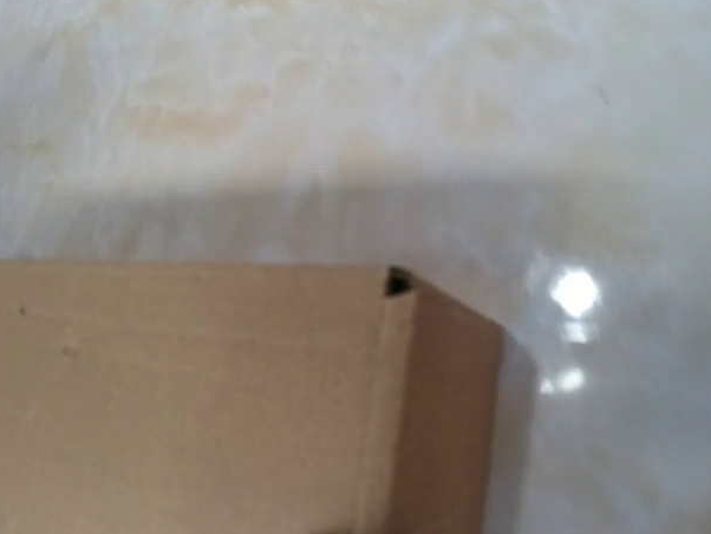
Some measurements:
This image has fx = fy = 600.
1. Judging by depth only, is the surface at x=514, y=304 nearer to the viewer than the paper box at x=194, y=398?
nope
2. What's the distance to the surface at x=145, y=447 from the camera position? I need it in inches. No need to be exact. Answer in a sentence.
The distance between the lens and the surface at x=145, y=447 is 5 inches.
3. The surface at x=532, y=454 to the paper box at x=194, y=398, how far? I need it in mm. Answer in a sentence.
A straight line from the surface at x=532, y=454 to the paper box at x=194, y=398 would be 73 millimetres long.
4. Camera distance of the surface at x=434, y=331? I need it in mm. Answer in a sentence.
From the lens, the surface at x=434, y=331 is about 101 millimetres away.
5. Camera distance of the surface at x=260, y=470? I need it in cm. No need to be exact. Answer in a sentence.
The z-distance from the camera to the surface at x=260, y=470 is 10 centimetres.
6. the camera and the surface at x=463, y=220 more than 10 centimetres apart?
yep
